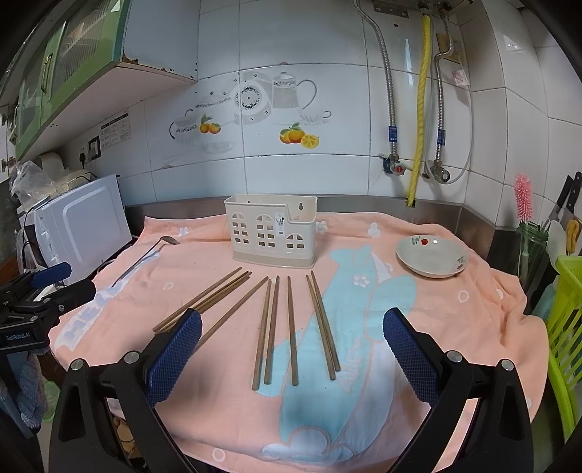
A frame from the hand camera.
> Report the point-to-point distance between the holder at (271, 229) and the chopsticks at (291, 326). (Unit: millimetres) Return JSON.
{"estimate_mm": 205}
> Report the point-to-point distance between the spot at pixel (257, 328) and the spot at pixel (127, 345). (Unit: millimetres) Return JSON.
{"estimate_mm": 237}
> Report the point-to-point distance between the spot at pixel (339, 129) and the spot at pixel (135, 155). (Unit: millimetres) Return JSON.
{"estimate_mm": 649}
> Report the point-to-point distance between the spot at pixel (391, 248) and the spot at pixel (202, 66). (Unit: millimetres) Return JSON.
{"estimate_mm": 722}
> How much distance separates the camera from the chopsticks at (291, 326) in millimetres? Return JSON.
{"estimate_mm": 336}
